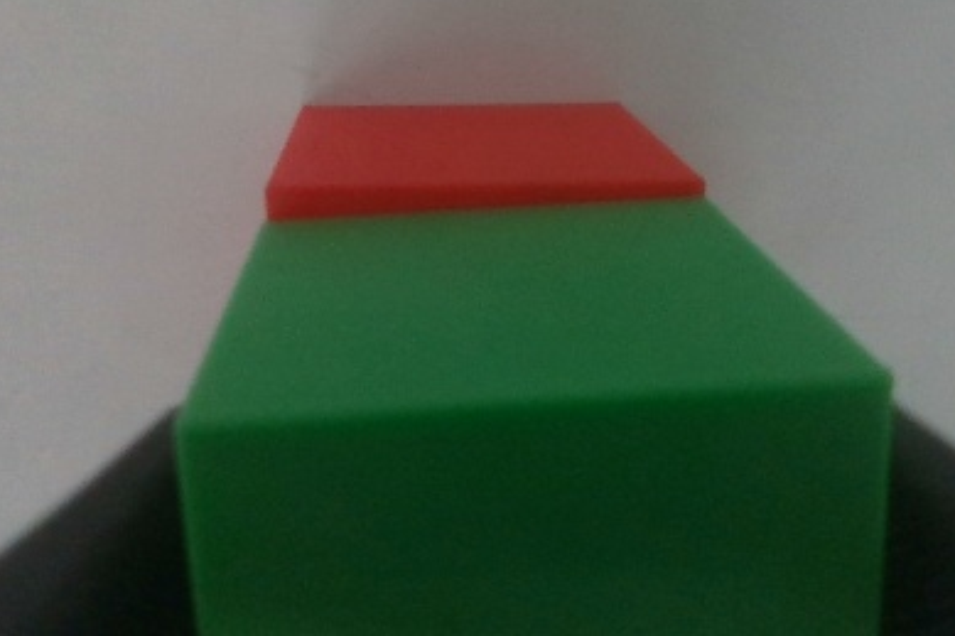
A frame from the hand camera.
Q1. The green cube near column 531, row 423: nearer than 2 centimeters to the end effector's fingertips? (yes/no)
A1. No.

